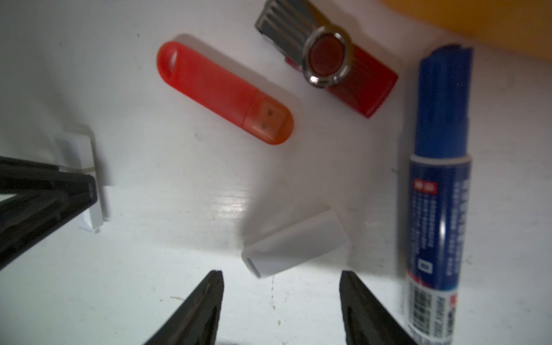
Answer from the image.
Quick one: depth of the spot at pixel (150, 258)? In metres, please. Approximately 0.131 m
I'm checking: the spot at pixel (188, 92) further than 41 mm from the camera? Yes
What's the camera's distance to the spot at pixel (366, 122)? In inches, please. Approximately 3.4 in
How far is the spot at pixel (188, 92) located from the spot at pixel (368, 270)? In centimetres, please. Approximately 12.6 cm
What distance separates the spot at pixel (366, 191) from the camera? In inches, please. Approximately 3.8 in
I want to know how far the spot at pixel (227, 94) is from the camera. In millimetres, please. Approximately 81 mm
